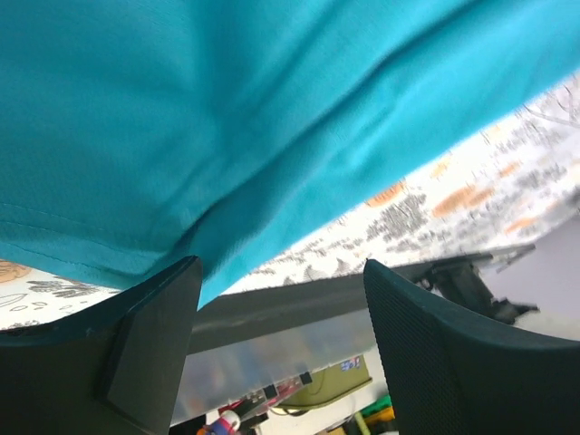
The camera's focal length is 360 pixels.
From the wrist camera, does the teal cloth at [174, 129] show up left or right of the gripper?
left
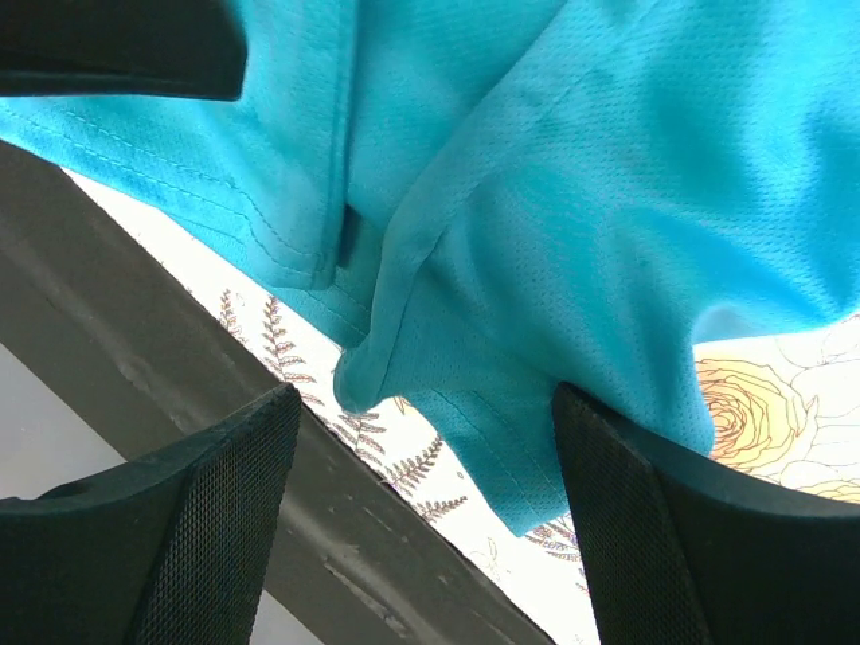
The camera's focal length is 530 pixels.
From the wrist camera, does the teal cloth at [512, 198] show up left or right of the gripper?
right
